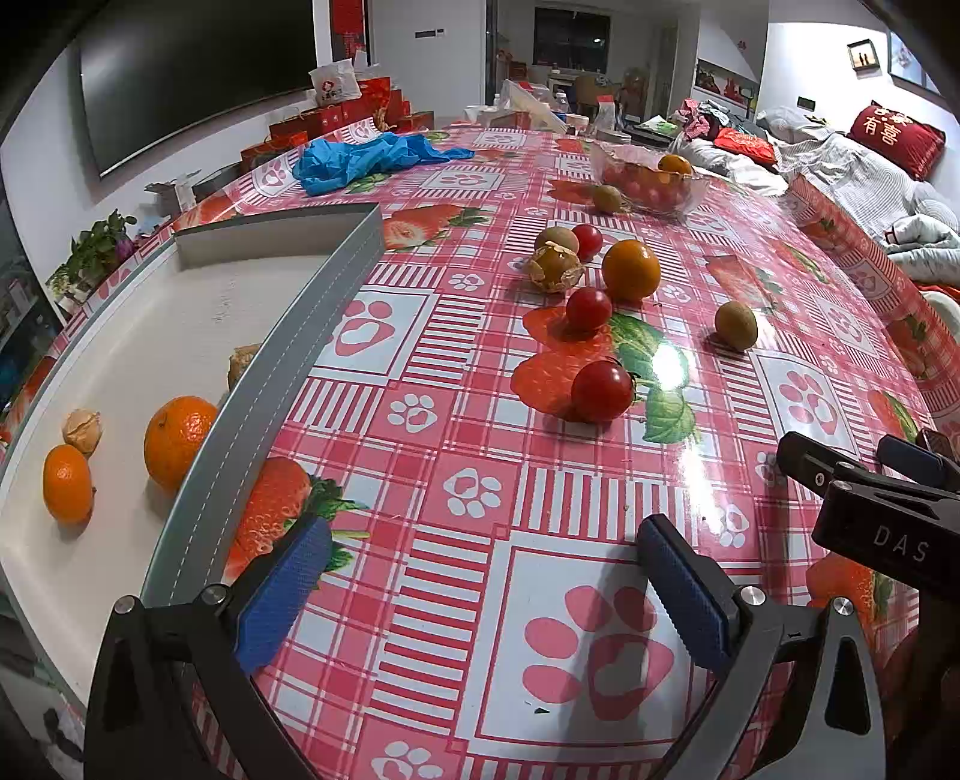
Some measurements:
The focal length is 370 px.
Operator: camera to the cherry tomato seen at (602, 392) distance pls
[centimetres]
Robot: 12.8 centimetres.
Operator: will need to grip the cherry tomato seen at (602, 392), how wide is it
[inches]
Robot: 1.0 inches.
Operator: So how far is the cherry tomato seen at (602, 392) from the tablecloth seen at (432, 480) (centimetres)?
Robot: 6.8 centimetres.
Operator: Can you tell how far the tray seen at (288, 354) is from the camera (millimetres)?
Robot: 135 millimetres.
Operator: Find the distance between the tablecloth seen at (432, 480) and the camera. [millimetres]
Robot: 125 millimetres.
